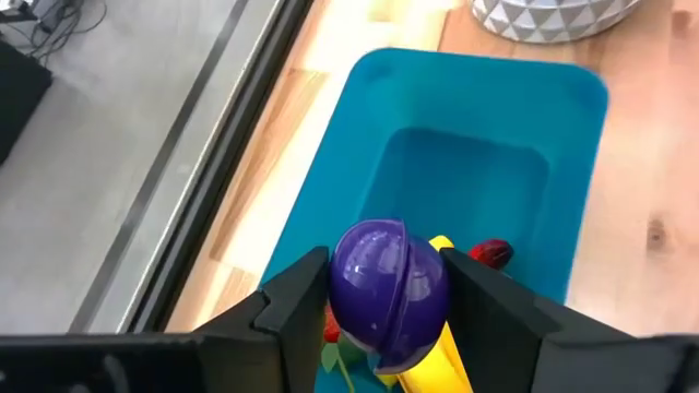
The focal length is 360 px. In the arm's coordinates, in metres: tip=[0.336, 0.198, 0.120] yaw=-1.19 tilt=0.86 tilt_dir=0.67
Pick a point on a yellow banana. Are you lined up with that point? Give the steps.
Yellow banana: pixel (438, 366)
Spot straight below the gripper: (385, 261)
Error right in the image ≈ 0.005 m
Error up in the image ≈ -0.028 m
Image right, in the arm's axes = (cos(yaw), sin(yaw)) = (cos(-1.19), sin(-1.19)) = (0.372, -0.928)
Image up, in the arm's axes = (-sin(yaw), cos(yaw)) = (0.928, 0.372)
Move = error right × image right + error up × image up = 0.005 × (0.372, -0.928) + (-0.028) × (0.928, 0.372) = (-0.024, -0.015) m
Goal = tip + move = (0.336, 0.198) + (-0.024, -0.015) = (0.312, 0.183) m
Length of the move = √((-0.024)² + (-0.015)²) = 0.028 m
Lined up (within 0.02 m)? 0.028 ≥ 0.02, so no
